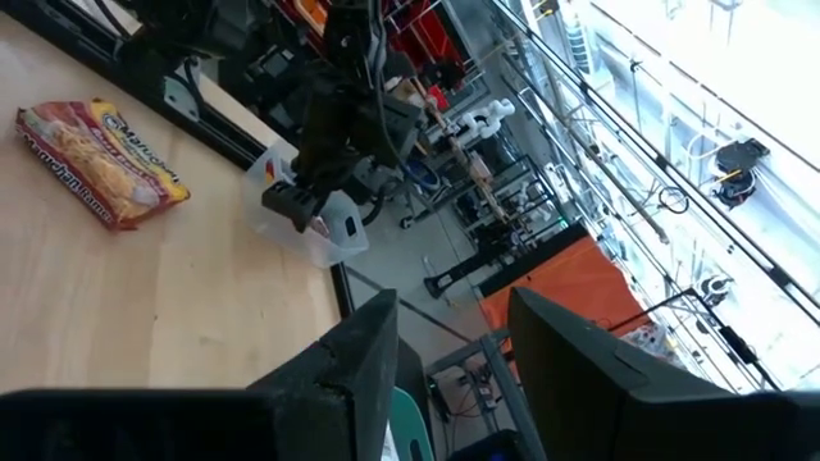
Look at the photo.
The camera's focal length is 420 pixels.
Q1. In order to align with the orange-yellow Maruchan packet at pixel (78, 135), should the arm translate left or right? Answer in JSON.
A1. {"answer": "left"}

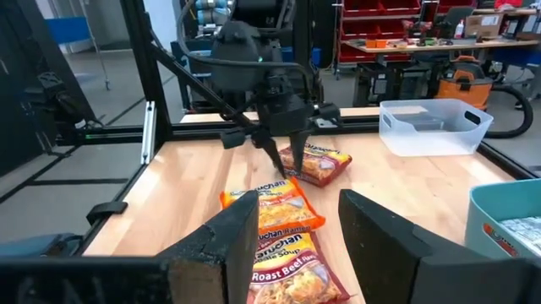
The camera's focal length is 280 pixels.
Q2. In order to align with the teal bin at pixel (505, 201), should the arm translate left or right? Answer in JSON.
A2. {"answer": "right"}

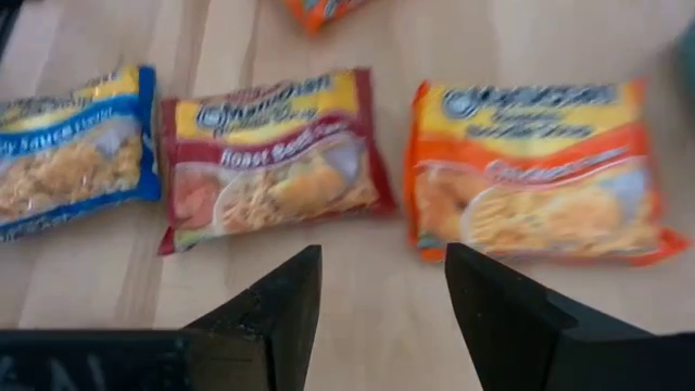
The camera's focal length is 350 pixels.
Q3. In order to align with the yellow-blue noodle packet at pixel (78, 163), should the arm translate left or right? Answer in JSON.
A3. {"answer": "left"}

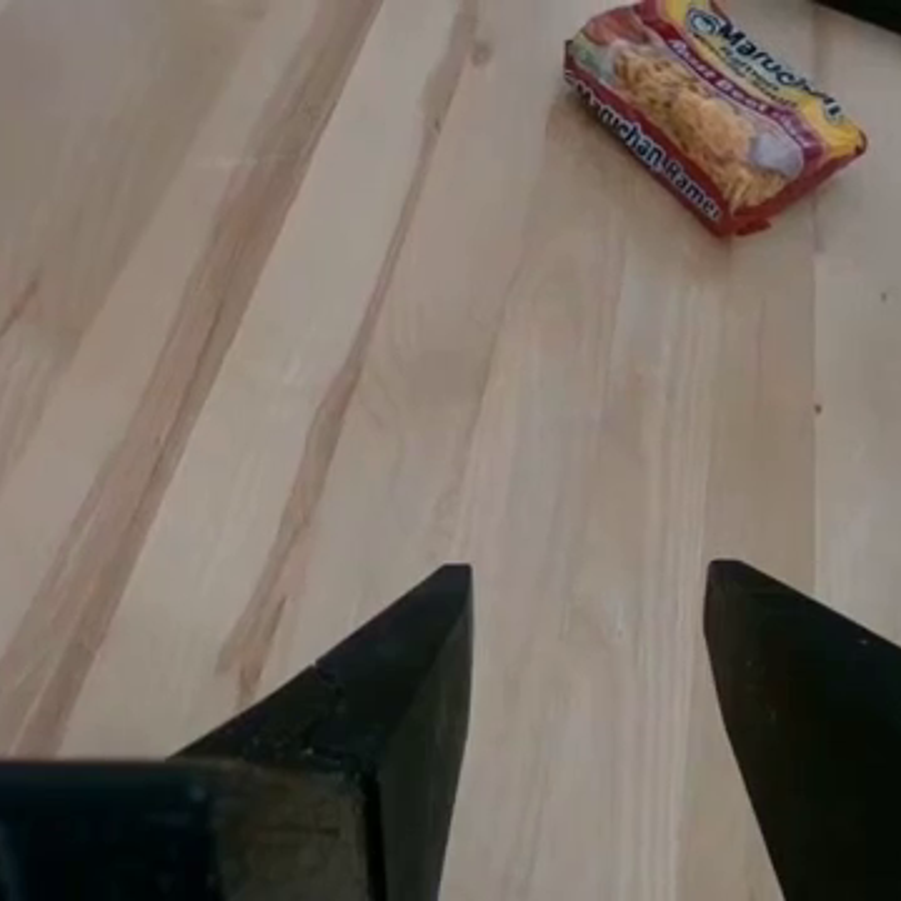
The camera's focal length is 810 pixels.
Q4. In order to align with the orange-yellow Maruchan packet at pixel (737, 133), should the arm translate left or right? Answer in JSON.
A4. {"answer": "right"}

